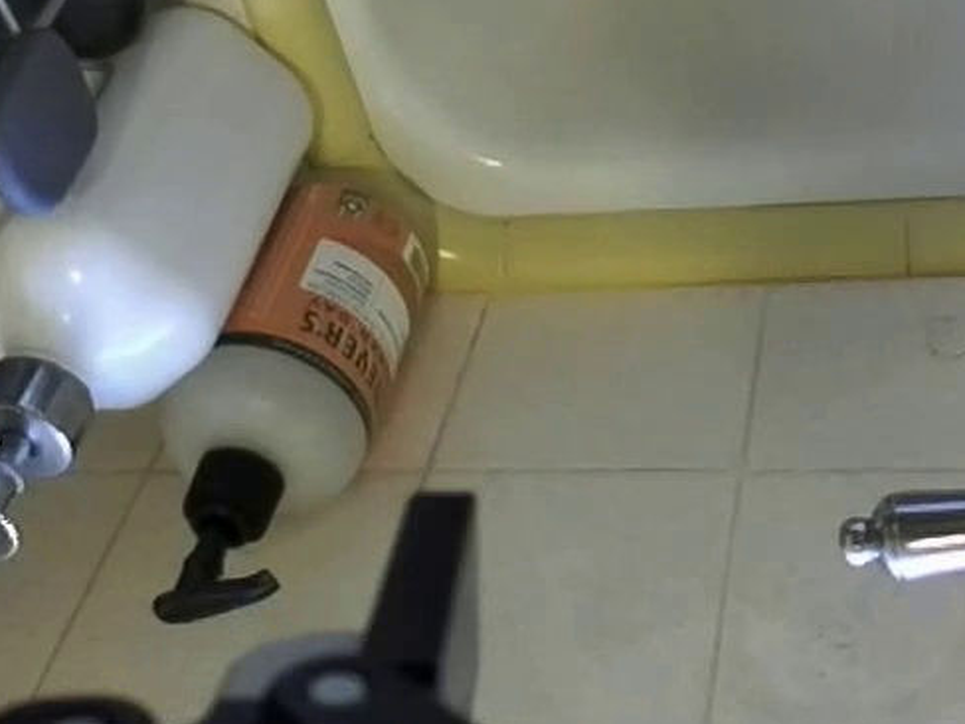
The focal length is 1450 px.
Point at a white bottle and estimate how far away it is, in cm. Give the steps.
Position in the image: (107, 275)
Edge pixels: (3, 224), (197, 363)
Apparent size = sqrt((197 - 3)^2 + (363 - 224)^2) = 239 px
Actual size: about 6.7 cm
Distance = focal length * actual size / apparent size = 1450 * 6.7 / 239 = 40.6 cm
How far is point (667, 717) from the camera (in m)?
0.413
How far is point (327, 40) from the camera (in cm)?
50.9
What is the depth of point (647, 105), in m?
0.550
